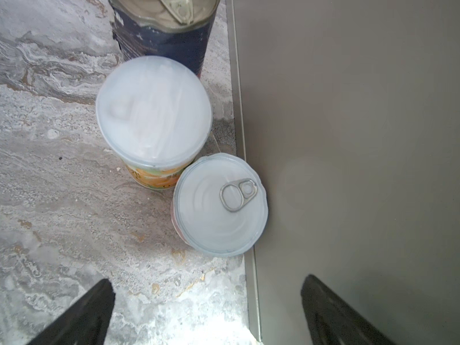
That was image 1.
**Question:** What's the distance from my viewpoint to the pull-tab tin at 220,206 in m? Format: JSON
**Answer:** {"value_m": 0.149}

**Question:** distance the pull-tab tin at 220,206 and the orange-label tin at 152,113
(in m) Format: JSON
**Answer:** {"value_m": 0.078}

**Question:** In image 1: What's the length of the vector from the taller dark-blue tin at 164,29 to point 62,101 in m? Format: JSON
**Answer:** {"value_m": 0.146}

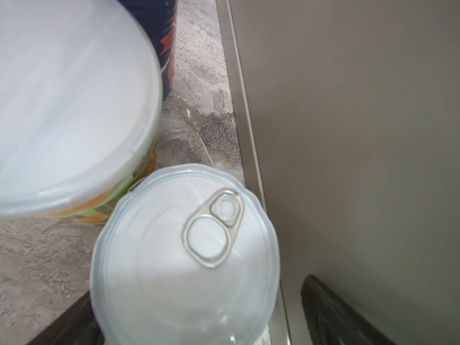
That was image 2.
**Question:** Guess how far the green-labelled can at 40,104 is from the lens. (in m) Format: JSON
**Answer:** {"value_m": 0.047}

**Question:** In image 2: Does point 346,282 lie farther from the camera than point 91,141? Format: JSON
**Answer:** {"value": true}

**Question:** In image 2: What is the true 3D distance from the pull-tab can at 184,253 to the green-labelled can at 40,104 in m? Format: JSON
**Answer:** {"value_m": 0.064}

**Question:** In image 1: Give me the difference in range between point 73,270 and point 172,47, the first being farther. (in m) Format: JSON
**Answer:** {"value_m": 0.021}

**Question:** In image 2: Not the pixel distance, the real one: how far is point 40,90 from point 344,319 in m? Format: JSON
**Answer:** {"value_m": 0.116}

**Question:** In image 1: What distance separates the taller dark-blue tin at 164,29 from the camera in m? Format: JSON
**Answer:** {"value_m": 0.121}

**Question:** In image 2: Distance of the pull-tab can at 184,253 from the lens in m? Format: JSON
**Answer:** {"value_m": 0.075}

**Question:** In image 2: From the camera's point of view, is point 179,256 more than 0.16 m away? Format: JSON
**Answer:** {"value": false}

